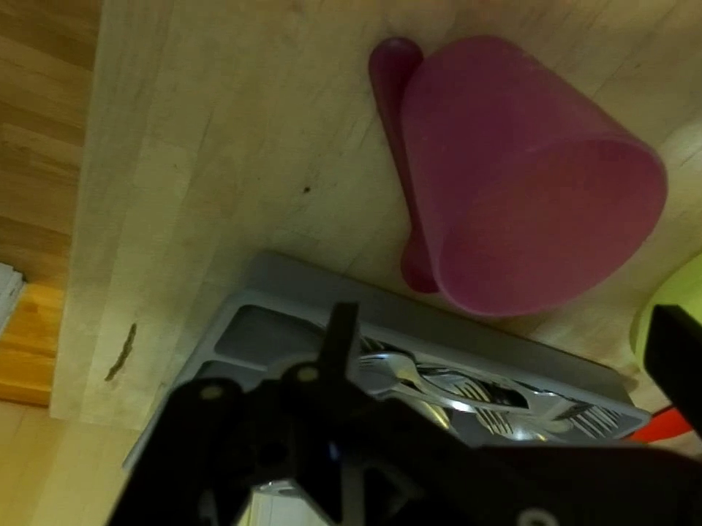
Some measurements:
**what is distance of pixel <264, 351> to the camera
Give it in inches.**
12.0 inches

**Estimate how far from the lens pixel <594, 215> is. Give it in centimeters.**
17.1 centimeters

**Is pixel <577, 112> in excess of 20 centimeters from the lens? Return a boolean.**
false

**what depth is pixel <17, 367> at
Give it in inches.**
84.6 inches

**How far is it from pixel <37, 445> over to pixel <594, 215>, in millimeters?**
2511 millimeters

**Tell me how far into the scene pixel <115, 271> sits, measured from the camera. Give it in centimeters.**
31.0 centimeters

